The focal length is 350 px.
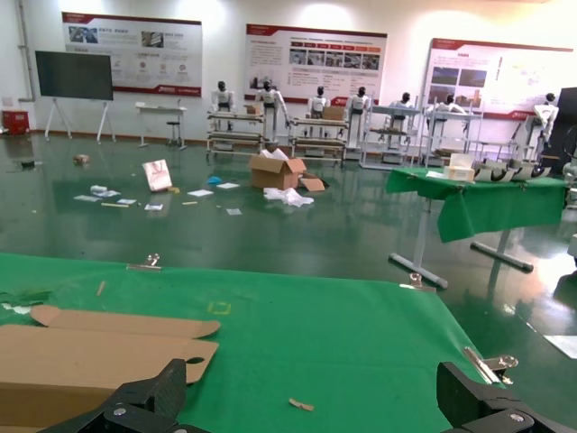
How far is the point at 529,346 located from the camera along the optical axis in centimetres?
180.9

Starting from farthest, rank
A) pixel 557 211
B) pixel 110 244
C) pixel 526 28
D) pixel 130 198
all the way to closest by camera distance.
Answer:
pixel 526 28
pixel 130 198
pixel 110 244
pixel 557 211

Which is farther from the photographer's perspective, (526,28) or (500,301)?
(526,28)

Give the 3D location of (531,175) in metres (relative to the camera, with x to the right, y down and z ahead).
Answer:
(1.440, -0.258, 2.089)

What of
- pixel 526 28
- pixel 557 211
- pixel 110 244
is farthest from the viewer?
pixel 526 28

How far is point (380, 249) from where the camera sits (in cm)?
298.3

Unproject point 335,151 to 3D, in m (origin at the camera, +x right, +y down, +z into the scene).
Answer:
(0.764, -1.138, 5.957)

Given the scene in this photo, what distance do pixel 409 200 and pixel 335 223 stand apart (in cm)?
145.7

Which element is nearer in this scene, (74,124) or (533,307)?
(533,307)

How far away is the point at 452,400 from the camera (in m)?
0.131

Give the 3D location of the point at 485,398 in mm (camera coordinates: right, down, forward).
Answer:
(63, 58, 113)

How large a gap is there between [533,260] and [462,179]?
1.558 meters

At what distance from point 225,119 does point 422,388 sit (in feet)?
18.610

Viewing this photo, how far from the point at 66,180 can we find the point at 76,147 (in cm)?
190.5

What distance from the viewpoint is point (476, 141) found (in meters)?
5.566

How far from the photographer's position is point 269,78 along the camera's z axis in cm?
574.1

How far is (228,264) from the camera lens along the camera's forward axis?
98.93 inches

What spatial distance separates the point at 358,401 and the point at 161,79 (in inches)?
246.51

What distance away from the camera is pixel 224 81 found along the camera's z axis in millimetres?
5725

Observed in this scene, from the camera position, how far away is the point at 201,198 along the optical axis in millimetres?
3835

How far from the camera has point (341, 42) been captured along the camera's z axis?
5.558m

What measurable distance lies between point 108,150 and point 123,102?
947mm
